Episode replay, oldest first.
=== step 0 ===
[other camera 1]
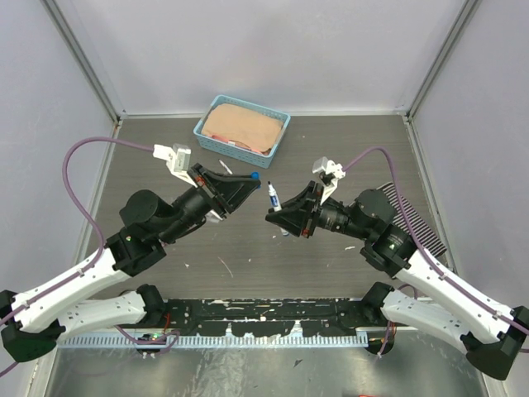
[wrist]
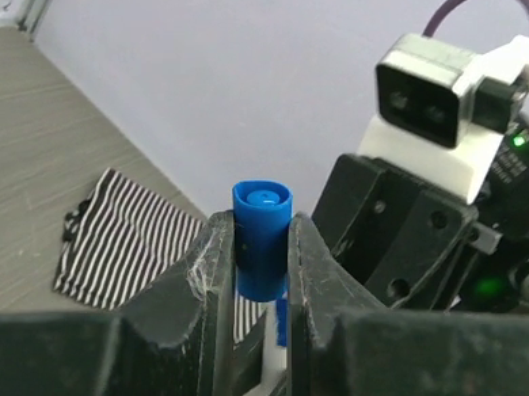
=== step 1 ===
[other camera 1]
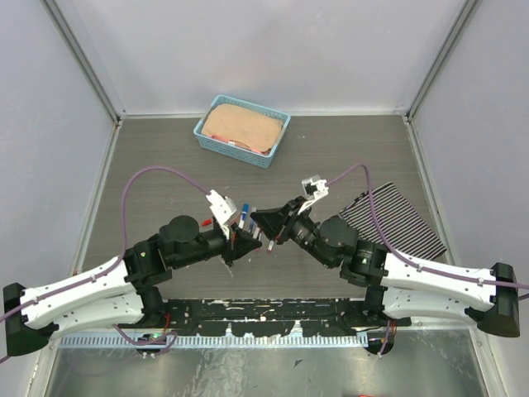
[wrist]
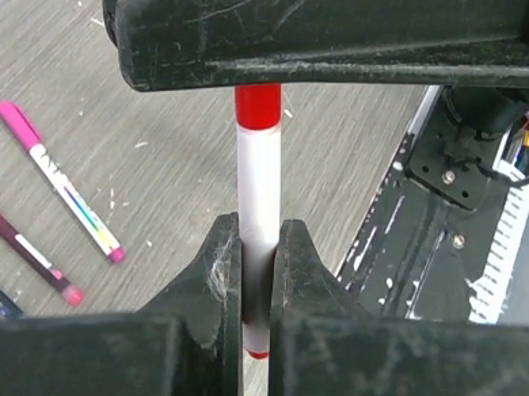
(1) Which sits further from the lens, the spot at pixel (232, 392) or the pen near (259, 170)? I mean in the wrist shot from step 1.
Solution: The pen near (259, 170).
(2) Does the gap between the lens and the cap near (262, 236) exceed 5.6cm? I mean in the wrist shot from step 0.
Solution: Yep.
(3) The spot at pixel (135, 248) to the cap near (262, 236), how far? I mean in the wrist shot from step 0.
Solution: 57.4cm.
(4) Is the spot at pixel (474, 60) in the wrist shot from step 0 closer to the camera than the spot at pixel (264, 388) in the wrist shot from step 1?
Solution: Yep.
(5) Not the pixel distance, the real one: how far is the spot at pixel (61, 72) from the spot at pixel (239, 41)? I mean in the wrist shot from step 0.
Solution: 31.0cm.
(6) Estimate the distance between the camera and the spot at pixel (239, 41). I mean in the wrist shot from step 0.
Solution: 78.7cm.
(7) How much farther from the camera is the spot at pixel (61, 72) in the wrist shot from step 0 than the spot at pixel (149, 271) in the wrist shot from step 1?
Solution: 50.1cm.
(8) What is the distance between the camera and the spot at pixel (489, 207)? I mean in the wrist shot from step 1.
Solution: 45.7cm.
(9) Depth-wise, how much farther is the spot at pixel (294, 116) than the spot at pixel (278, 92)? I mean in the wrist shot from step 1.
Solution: 33.9cm.
